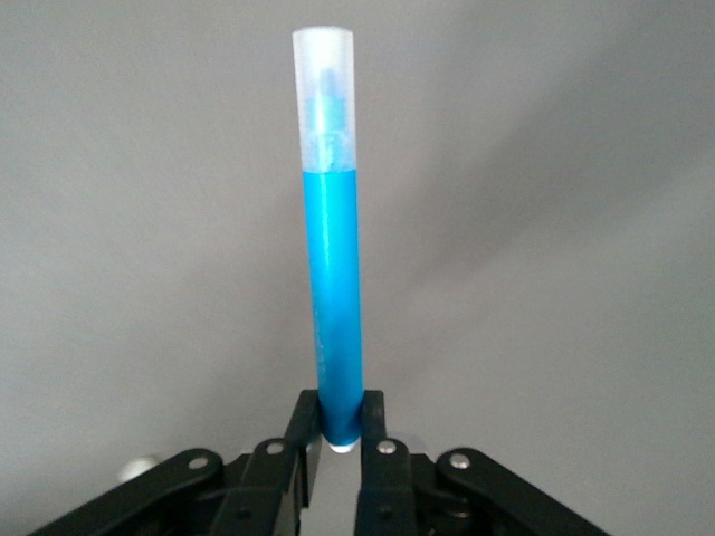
shallower of pixel (43, 141) and pixel (575, 260):
pixel (43, 141)
pixel (55, 176) → pixel (409, 342) length:
222mm
pixel (660, 185) distance to camera:
263mm
pixel (55, 176) observed depth:
224mm
measured depth of pixel (248, 276):
255mm
pixel (409, 342) range from camera:
283mm
